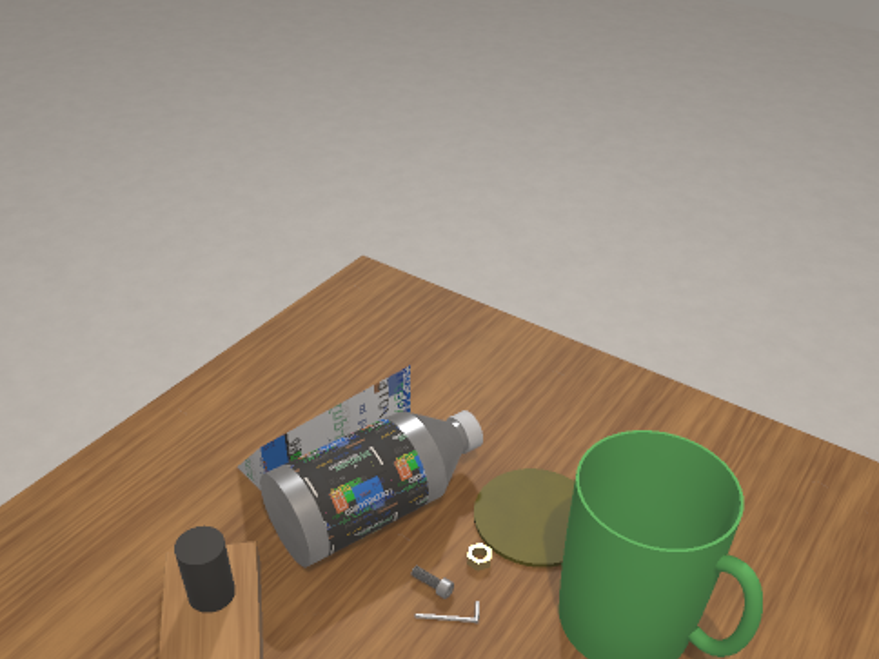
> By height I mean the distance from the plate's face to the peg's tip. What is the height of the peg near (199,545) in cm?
Around 4.8 centimeters.
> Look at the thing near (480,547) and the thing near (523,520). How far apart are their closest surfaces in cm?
Around 0.5 centimeters.
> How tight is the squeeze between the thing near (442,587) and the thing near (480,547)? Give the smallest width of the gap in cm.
Around 2.3 centimeters.
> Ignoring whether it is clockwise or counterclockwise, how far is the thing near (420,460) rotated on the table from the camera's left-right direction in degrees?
Around 36°.
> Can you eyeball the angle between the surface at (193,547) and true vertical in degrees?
Around 90°.
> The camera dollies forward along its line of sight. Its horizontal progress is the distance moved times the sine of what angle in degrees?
Around 53°.
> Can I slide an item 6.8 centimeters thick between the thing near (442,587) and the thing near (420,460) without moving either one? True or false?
False.
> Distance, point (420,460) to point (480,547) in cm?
Around 7.5 centimeters.
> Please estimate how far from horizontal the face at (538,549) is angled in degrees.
Around 0°.
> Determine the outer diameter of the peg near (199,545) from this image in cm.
Around 3.0 centimeters.
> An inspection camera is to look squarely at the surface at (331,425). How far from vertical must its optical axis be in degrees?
Around 90°.
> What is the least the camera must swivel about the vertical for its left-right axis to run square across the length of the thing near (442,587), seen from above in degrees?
Around 56°.
